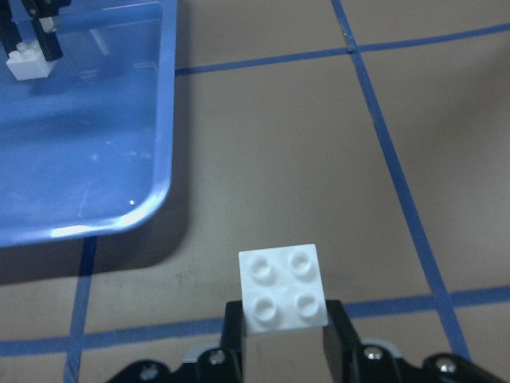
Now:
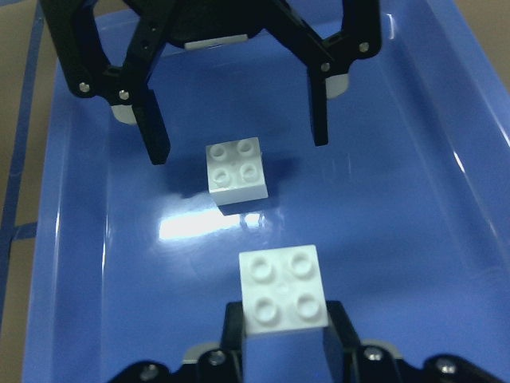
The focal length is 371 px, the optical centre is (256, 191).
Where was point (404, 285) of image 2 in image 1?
[93, 134]
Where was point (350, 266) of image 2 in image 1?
[70, 126]
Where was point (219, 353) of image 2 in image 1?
on the gripper
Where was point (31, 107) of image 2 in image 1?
out of view
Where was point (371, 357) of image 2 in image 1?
on the gripper
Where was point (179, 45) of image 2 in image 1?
moved
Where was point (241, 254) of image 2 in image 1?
moved
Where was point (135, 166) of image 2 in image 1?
out of view
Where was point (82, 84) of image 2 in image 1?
moved
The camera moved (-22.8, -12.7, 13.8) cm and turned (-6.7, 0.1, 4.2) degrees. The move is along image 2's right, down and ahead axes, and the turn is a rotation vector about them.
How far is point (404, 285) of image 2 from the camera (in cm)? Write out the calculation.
Same point in image 1: (93, 134)
Lens distortion: small
Without the rotation = (93, 134) rotated by (6.7, -0.1, -4.2) degrees = (83, 101)
Parallax in x = 83 − 404 = -321 px
Pixels from centre = 83 − 256 = -173 px
Depth = (focal length × move right − pixels from centre × move ahead) / parallax = (371 × (-22.8) − (-173) × 13.8) / (-321) = (-8458.8 − (-2387.4)) / (-321) = -6071.4 / (-321) = 18.9 cm
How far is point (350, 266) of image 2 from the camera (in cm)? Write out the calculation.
Same point in image 1: (70, 126)
Lens distortion: small
Without the rotation = (70, 126) rotated by (6.7, -0.1, -4.2) degrees = (58, 94)
Parallax in x = 58 − 350 = -292 px
Pixels from centre = 58 − 256 = -198 px
Depth = (focal length × move right − pixels from centre × move ahead) / parallax = (371 × (-22.8) − (-198) × 13.8) / (-292) = (-8458.8 − (-2732.4)) / (-292) = -5726.4 / (-292) = 19.6 cm
